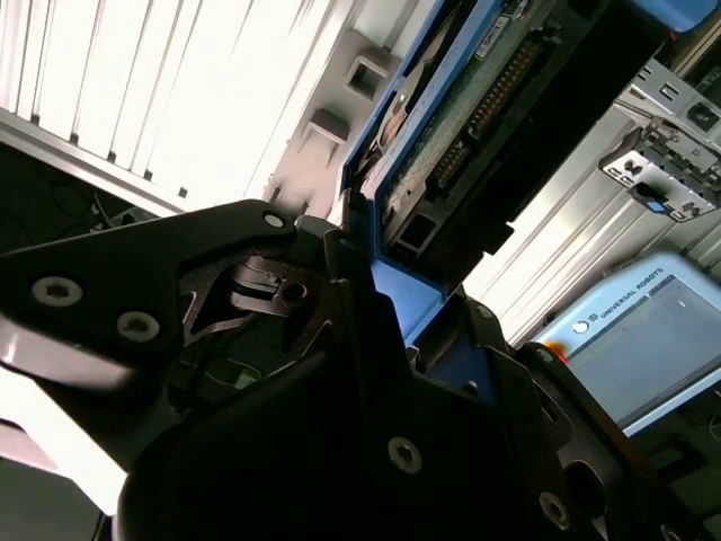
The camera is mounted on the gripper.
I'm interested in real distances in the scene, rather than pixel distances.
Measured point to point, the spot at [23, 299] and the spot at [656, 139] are 0.37 m apart.
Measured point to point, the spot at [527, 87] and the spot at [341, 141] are 0.31 m apart.
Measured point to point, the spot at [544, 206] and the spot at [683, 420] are 1.83 m apart.
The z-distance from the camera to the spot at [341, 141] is 0.40 m.
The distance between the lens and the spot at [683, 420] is 1.77 m.
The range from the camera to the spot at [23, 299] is 0.06 m.
